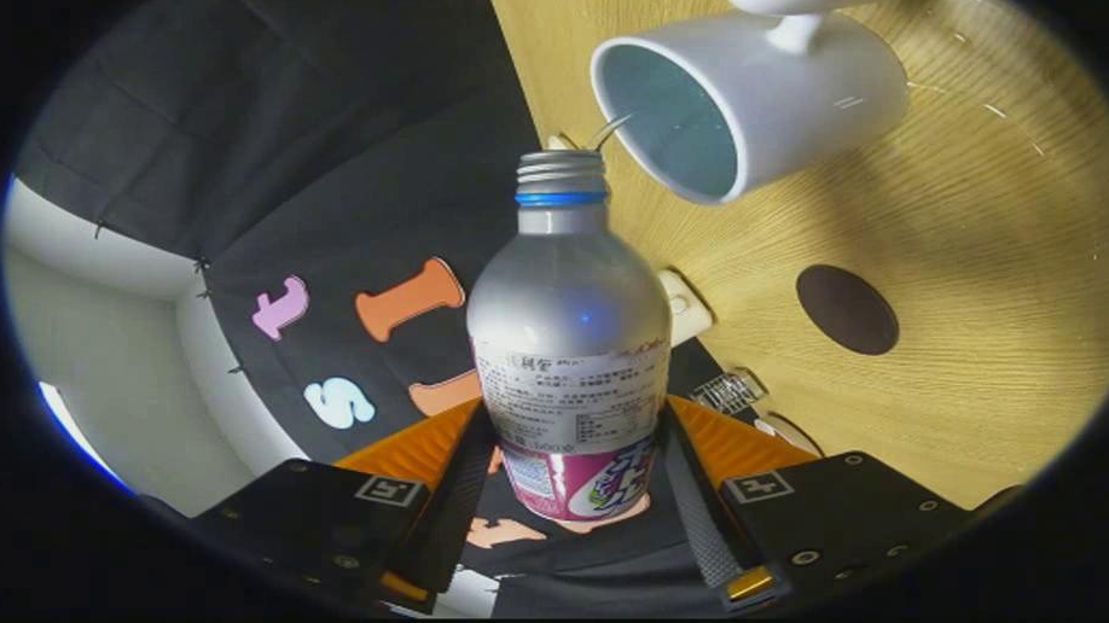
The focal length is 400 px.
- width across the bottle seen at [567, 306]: 5.8 cm
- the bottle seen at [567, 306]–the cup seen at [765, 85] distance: 7.7 cm
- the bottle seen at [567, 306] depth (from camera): 9.8 cm
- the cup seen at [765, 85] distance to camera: 7.0 cm
